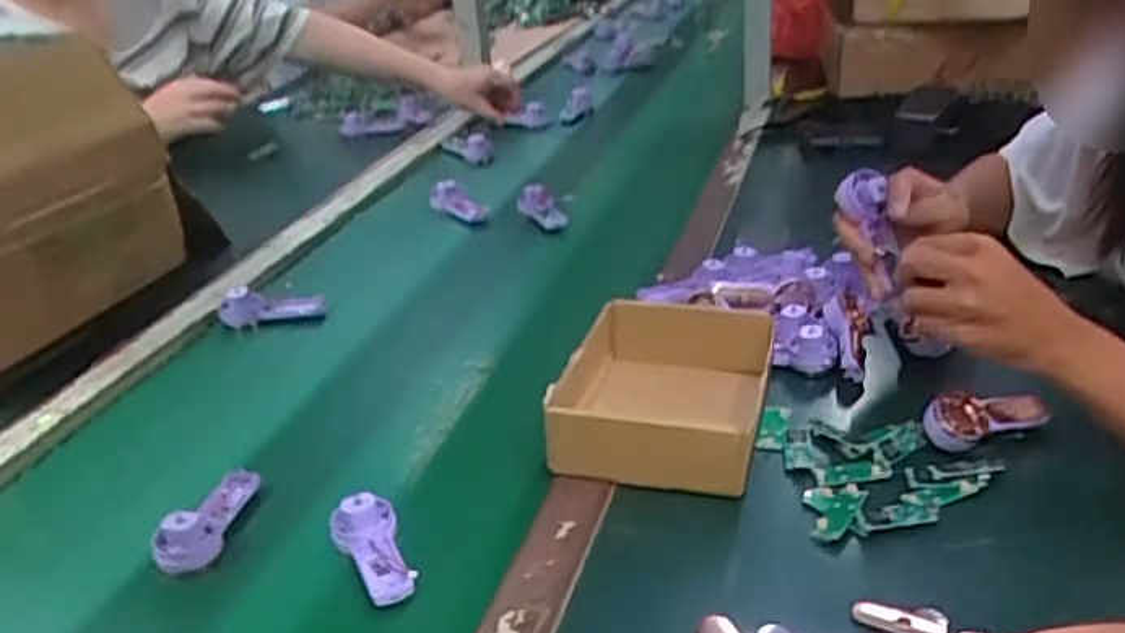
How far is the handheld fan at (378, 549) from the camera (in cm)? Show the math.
Endpoints: (352, 494), (392, 605)
Physical size ≈ 7.2 cm
Size in pixels = √((392 − 352)² + (605 − 494)²) = 118 px
Focal length ≈ 970 px
Distance = focal length × physical size / size in pixels = 970 × 7.2 / 118 = 59.2 cm
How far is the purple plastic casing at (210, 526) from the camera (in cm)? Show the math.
Endpoints: (152, 557), (262, 482)
Physical size ≈ 8.7 cm
Size in pixels = √((262 − 152)² + (557 − 482)²) = 133 px
Distance = focal length × physical size / size in pixels = 970 × 8.7 / 133 = 63.5 cm
